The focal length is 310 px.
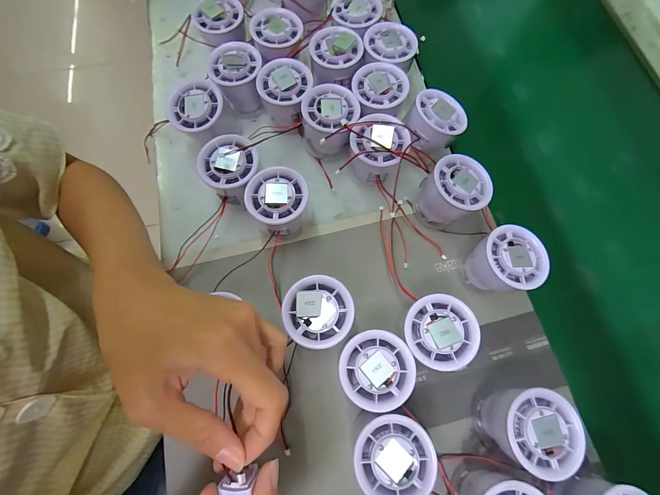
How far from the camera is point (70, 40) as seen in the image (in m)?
1.80

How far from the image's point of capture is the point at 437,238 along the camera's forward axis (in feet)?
1.05

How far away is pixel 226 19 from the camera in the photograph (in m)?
0.34

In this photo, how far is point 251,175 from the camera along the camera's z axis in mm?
284

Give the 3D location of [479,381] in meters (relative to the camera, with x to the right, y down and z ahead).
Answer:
(0.137, 0.122, 0.281)

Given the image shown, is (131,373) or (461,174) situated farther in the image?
(461,174)

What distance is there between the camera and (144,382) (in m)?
0.15

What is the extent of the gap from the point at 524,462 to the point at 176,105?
1.389 ft

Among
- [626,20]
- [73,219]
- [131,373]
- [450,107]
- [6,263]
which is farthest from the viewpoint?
[626,20]

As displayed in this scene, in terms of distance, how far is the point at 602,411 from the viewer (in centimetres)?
48.2

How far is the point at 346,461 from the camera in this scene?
0.854ft

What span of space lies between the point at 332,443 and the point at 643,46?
641mm

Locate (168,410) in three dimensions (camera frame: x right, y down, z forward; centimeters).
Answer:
(-8.3, 8.3, 15.7)

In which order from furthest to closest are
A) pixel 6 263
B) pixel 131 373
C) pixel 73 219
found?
pixel 73 219 → pixel 6 263 → pixel 131 373

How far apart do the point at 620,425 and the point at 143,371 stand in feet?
2.11

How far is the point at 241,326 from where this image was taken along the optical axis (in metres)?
0.17

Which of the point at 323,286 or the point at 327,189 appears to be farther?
the point at 327,189

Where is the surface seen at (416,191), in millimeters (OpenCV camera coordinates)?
(95, -61, 340)

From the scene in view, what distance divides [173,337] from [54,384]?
0.19 m

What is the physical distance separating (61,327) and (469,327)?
328 mm

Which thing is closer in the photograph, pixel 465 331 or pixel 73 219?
pixel 465 331

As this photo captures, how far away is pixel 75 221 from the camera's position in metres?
0.27

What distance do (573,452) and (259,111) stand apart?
1.399 feet
